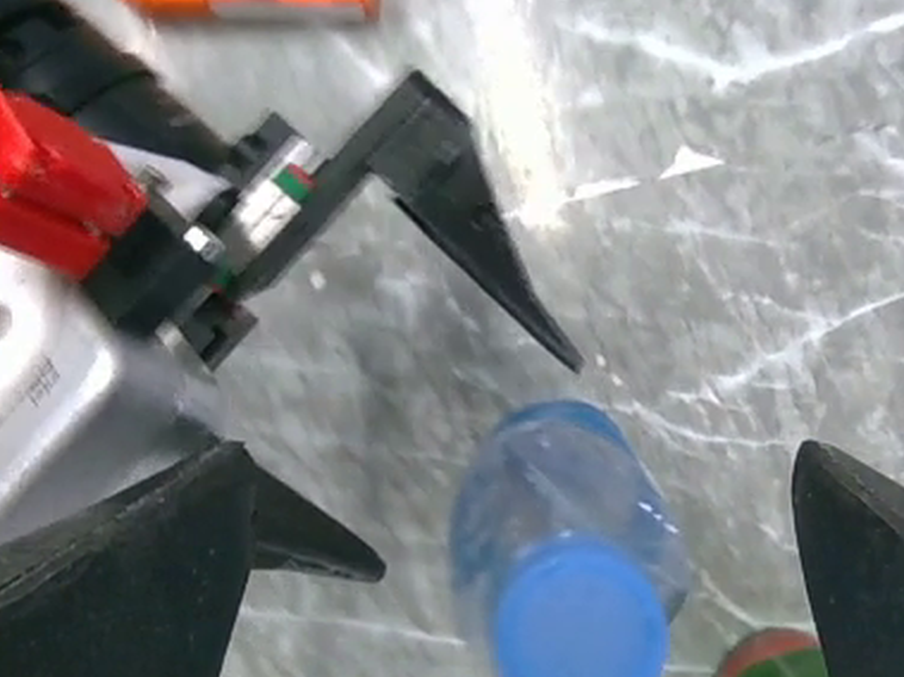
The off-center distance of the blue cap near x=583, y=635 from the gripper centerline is one centimetre to the right.
